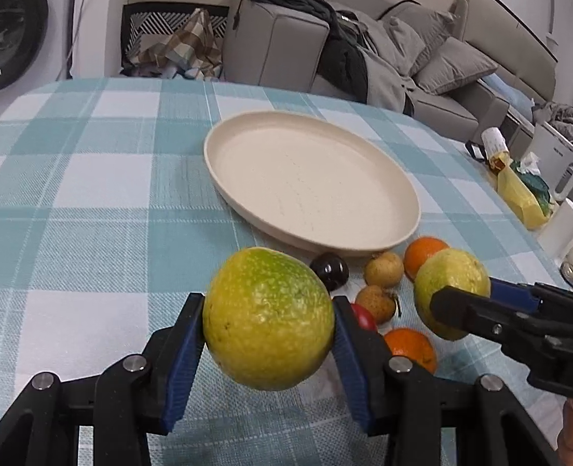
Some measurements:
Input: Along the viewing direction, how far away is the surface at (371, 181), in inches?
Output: 12.6 inches
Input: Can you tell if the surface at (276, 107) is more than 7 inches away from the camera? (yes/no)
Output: yes
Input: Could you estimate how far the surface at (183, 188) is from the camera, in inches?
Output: 9.6 inches
